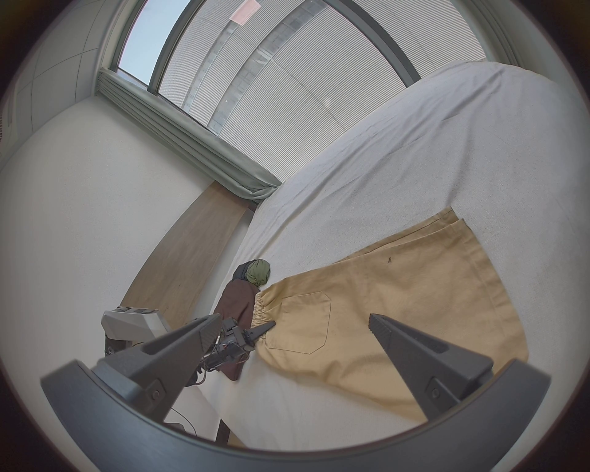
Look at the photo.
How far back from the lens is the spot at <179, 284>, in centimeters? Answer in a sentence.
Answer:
The spot at <179, 284> sits 81.3 cm from the camera.
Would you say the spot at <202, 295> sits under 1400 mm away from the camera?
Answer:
yes
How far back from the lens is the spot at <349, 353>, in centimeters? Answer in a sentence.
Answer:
In this image, the depth of the spot at <349, 353> is roughly 19.2 cm.
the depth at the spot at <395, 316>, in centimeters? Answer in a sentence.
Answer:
Relative to the camera, the spot at <395, 316> sits at a depth of 19.3 cm.
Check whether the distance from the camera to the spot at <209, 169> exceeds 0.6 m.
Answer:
yes
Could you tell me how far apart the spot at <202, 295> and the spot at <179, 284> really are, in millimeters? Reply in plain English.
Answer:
Straight-line distance, the spot at <202, 295> to the spot at <179, 284>: 164 mm.
